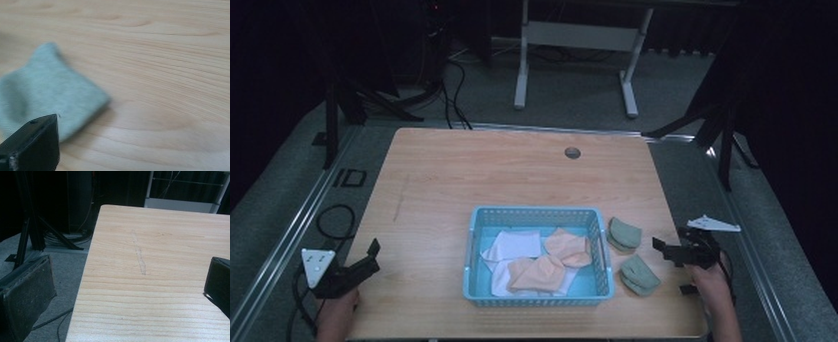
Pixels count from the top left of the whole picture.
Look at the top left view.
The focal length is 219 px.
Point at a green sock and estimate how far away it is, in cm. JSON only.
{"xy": [45, 95], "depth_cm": 16.4}
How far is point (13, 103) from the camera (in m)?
0.152
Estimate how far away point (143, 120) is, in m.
0.162
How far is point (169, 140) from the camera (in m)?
0.152
